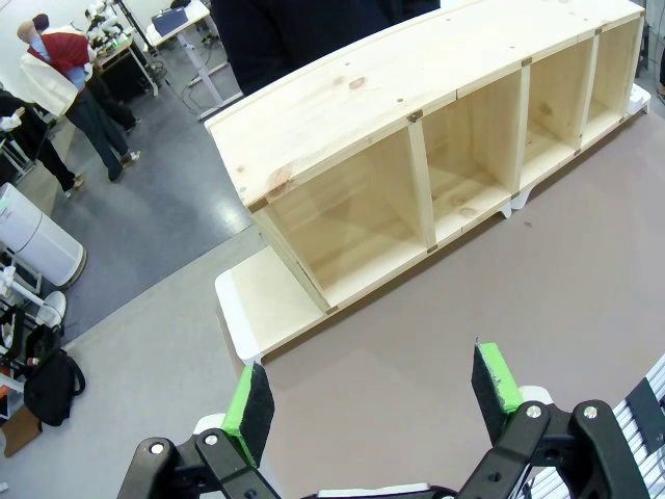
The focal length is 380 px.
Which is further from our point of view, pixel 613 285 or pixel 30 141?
pixel 30 141

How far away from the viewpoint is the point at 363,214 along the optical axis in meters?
0.668

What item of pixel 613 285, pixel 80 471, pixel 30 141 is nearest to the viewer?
pixel 613 285

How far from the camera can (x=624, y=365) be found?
17.82 inches

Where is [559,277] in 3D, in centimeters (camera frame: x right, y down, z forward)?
(39.3, 3.8, 56.9)

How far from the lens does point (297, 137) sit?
401 millimetres

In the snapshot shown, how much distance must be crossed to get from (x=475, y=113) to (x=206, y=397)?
57.30 inches

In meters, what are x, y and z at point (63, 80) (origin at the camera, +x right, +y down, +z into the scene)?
(-1.872, -1.217, 1.948)

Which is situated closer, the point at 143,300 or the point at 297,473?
the point at 297,473

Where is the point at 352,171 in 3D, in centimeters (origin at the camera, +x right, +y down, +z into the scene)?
(3.6, -14.9, 65.6)

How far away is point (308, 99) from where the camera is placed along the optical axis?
0.436 m

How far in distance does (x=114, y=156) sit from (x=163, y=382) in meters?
1.911

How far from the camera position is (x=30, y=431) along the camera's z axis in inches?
60.18

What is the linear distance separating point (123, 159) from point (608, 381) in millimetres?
3238

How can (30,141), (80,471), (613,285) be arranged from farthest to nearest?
(30,141), (80,471), (613,285)

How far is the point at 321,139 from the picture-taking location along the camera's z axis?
1.278ft

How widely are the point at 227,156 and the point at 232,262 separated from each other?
57.52 inches

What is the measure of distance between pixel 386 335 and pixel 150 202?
222.2cm

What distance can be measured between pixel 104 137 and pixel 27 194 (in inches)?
80.77

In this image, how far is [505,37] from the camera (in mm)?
415

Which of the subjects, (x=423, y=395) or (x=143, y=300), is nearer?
(x=423, y=395)

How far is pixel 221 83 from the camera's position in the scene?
294.6cm

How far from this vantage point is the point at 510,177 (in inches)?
22.71
